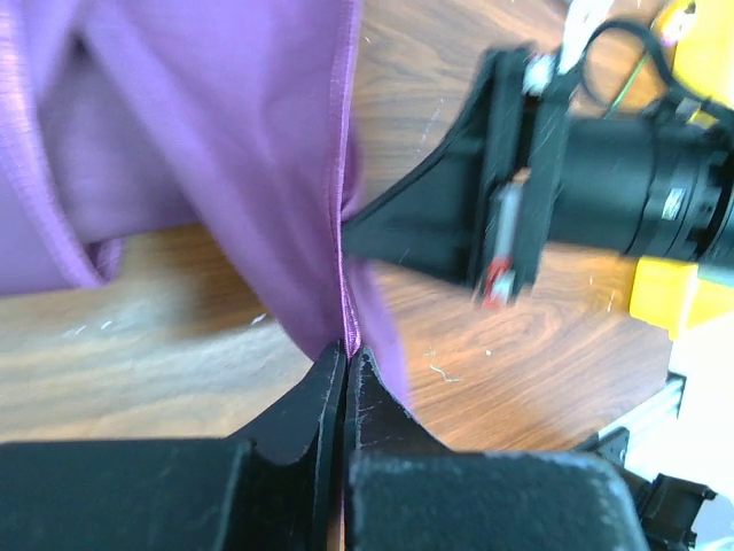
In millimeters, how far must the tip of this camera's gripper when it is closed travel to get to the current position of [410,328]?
174

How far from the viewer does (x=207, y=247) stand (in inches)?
8.71

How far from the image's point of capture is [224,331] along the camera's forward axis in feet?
0.773

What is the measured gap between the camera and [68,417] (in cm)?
19.9

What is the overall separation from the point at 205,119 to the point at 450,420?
28.9 cm

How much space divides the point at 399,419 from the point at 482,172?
13.1cm

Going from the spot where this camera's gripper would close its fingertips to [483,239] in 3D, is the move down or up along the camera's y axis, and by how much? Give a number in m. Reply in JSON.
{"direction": "up", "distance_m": 0.041}

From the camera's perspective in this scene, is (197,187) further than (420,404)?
No

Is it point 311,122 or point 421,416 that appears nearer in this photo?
point 311,122

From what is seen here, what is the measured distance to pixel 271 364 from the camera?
0.257 metres

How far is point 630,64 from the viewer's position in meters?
0.426

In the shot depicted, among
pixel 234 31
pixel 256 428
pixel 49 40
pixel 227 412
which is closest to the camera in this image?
pixel 256 428

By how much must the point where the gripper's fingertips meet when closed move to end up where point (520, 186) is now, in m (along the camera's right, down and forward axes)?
(0.064, -0.060, 0.021)

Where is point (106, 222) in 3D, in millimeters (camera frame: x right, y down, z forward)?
(-115, -24, 189)

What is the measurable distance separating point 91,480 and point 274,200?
0.621ft

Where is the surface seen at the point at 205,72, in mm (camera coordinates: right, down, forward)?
(-75, -92, 197)

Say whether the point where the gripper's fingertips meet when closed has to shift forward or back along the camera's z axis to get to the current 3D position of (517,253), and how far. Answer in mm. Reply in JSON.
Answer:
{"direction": "forward", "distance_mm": 27}

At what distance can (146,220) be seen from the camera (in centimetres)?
19.9

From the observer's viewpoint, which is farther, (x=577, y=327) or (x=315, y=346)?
(x=577, y=327)

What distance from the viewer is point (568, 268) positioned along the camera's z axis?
1.415 ft

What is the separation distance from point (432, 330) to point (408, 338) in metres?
0.024

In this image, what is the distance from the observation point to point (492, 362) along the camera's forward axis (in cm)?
38.8

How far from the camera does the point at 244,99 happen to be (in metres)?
0.207

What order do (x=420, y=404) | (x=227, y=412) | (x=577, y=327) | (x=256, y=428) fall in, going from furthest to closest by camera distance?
(x=577, y=327) > (x=420, y=404) > (x=227, y=412) > (x=256, y=428)

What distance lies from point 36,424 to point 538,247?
224 mm

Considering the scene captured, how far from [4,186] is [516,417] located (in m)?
0.419

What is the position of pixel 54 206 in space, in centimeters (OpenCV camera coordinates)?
(-12.5, -2.9, 17.3)
